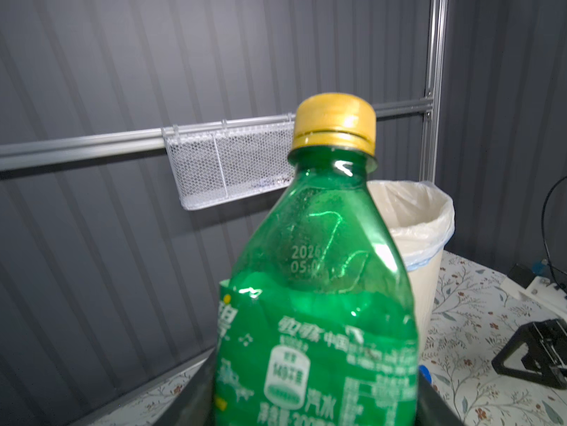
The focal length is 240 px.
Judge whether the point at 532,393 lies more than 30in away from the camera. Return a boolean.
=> False
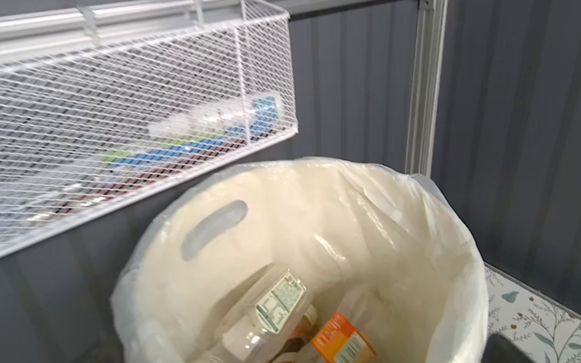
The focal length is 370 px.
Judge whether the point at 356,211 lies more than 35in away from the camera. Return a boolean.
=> False
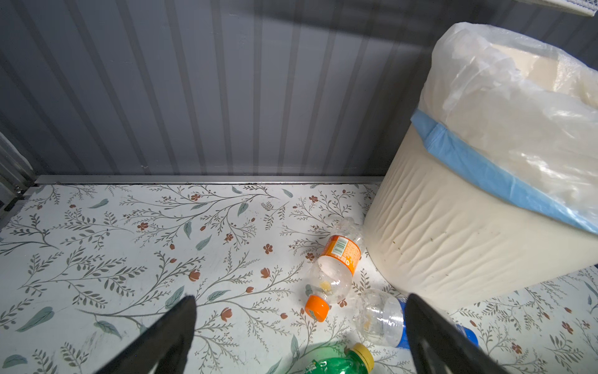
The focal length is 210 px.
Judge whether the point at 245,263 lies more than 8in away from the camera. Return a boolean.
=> True
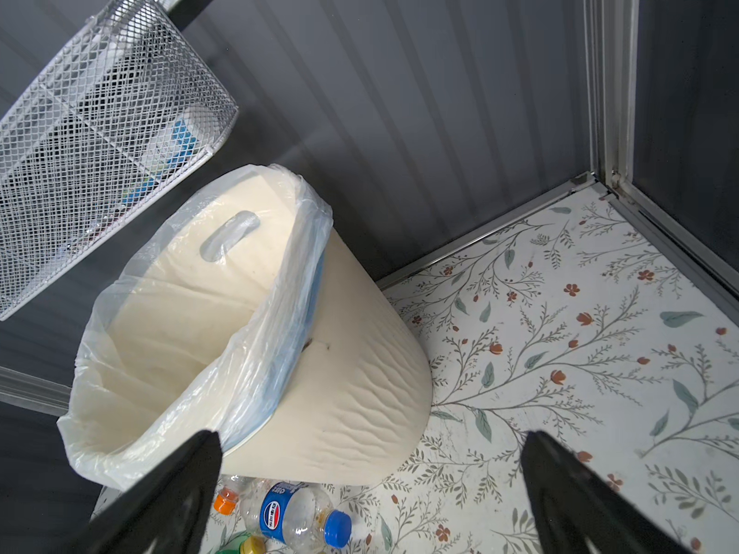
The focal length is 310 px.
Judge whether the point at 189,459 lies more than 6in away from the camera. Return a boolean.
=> False
